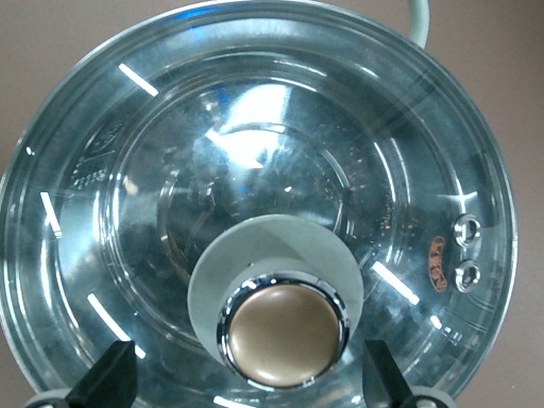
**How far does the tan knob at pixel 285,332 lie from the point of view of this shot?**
13.0 cm.

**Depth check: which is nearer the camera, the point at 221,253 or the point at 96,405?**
The point at 96,405.

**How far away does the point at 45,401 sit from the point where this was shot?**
10.9 cm.

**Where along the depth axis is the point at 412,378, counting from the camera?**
21.4 cm.

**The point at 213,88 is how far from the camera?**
20.4 cm.

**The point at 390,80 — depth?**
18.6 cm.

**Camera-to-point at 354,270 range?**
15.5 cm.

